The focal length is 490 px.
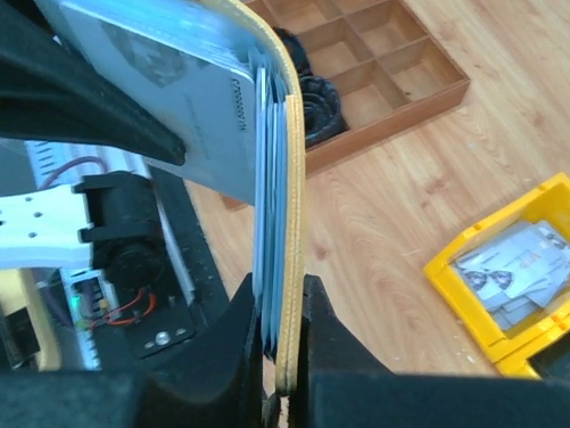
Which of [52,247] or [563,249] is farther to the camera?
[563,249]

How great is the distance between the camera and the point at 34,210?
0.413 meters

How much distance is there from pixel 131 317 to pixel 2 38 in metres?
0.433

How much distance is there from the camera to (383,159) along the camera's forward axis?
61.6cm

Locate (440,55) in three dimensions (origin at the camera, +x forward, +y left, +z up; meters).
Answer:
(0.641, -0.207, 0.210)

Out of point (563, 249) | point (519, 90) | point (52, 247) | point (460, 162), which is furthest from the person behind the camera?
point (519, 90)

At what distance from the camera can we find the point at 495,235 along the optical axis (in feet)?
1.765

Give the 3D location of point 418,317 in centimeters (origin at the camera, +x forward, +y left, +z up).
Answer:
(52.8, -14.6, -11.3)

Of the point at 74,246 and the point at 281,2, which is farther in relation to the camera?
the point at 281,2

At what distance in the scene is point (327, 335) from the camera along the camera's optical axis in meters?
0.094

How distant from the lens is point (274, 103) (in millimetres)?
111

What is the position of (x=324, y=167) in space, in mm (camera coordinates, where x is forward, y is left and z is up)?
(610, -50, 57)

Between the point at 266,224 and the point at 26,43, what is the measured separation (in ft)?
0.290

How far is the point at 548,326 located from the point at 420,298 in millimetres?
135

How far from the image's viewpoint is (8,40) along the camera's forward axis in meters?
0.135

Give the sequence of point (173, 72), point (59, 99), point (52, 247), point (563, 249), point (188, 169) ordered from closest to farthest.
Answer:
point (173, 72) < point (59, 99) < point (188, 169) < point (52, 247) < point (563, 249)

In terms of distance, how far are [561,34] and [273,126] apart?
762 millimetres

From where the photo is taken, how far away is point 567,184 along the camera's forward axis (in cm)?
50.5

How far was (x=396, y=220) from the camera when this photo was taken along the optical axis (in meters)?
0.580

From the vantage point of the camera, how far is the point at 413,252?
1.842ft

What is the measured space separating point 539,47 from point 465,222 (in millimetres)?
317

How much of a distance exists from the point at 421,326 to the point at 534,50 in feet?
1.468
